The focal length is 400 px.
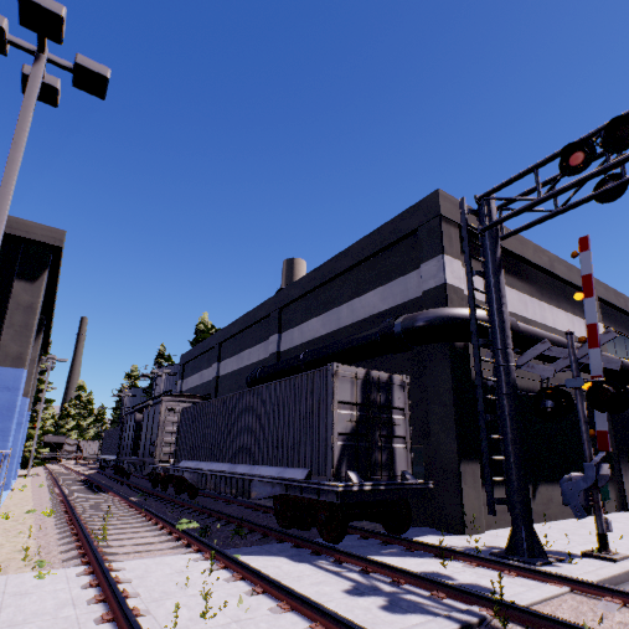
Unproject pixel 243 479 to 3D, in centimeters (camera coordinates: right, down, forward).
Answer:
(-214, 502, 1160)

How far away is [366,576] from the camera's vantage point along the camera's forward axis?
6.64m

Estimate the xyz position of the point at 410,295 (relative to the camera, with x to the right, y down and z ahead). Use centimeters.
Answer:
(342, -60, 1437)

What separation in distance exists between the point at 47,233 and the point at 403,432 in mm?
15471

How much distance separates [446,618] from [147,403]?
69.2 feet

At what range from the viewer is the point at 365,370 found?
978 centimetres

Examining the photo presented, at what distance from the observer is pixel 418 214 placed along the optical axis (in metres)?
14.6

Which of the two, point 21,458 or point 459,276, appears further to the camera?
point 21,458

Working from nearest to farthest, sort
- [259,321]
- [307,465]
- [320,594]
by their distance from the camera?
[320,594], [307,465], [259,321]

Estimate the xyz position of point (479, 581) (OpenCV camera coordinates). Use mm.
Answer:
(2845, 4614, 6502)

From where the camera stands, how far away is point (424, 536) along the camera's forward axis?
10198mm

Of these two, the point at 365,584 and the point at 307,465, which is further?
the point at 307,465

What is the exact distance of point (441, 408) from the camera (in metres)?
11.9

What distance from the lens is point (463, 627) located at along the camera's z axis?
185 inches

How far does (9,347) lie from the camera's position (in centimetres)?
1452

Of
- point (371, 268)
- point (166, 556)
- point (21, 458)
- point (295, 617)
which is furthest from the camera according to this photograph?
point (21, 458)

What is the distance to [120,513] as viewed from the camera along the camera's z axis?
43.3ft

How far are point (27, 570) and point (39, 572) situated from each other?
45.9 inches

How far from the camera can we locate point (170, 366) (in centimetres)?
4569

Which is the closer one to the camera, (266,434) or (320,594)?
(320,594)

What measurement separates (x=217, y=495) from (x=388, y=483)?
39.8ft

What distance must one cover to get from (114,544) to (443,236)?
42.0ft

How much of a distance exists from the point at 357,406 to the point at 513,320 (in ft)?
19.9
